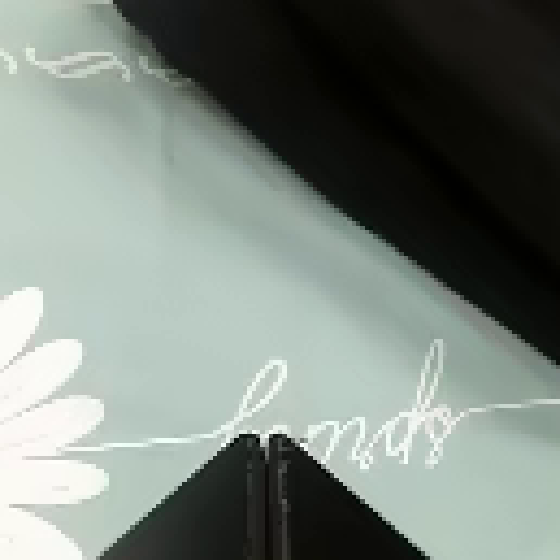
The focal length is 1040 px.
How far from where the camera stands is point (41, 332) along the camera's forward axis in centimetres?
30.6

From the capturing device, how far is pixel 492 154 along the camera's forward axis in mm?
368

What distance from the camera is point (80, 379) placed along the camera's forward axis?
31.2cm

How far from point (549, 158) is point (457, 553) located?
146 mm

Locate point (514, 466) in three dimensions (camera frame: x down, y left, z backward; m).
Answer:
(0.070, -0.088, -0.389)

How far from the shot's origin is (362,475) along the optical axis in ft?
1.173

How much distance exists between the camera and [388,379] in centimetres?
36.3

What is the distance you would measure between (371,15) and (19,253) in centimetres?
13.5

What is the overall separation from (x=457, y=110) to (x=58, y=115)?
0.447 feet

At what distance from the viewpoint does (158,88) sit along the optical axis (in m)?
0.323

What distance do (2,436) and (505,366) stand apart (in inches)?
7.33

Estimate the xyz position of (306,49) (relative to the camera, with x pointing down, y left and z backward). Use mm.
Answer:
(-74, -8, -340)

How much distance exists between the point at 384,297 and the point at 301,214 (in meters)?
0.043

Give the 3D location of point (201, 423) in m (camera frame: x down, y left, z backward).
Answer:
(0.046, 0.025, -0.330)

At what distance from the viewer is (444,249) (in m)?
0.371

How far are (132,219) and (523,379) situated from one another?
16.4 centimetres

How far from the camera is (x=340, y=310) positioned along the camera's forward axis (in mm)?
354

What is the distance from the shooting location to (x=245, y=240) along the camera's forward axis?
1.106 feet
